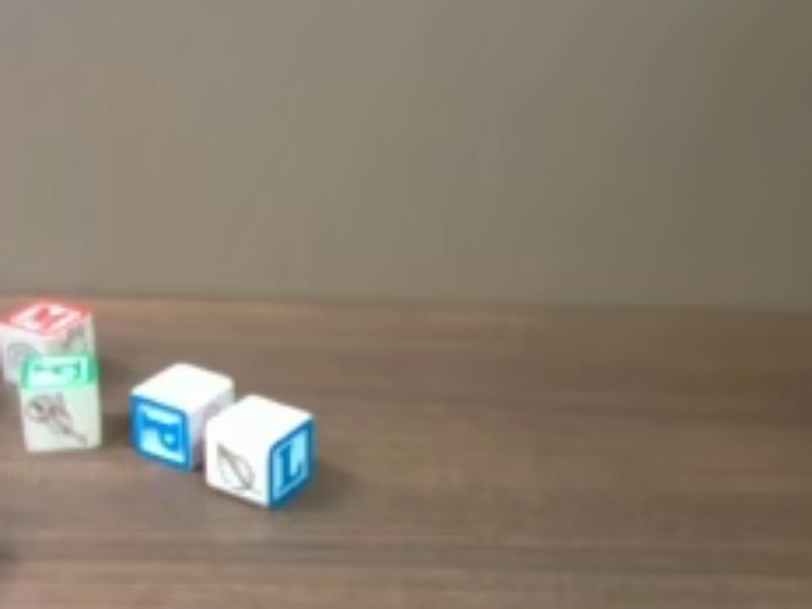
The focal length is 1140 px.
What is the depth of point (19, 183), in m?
0.580
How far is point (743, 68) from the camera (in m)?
0.605
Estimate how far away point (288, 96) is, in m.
0.580
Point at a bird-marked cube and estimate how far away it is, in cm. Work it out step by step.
Position in the image: (257, 435)
Endpoints: (208, 451), (313, 451)
Apparent size = 313 - 208 = 105 px
Real size: about 4.1 cm
Distance = focal length * real size / apparent size = 1140 * 4.1 / 105 = 44.5 cm
